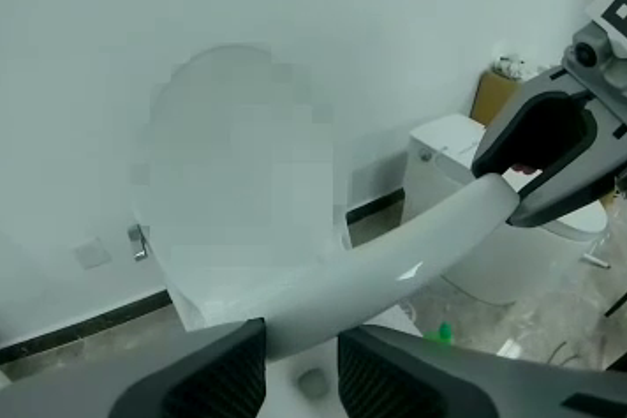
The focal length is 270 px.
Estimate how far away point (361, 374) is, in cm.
8.3
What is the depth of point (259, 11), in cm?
55.7
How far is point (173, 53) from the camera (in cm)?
51.5
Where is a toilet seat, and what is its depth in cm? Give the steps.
Pixel: (420, 238)
Endpoints: (373, 242), (403, 296)
Size in the image = sqrt((403 - 373)^2 + (296 - 242)^2) = 62 px
True size: about 2.8 cm
Depth = focal length * true size / size in the image = 270 * 2.8 / 62 = 12.2 cm
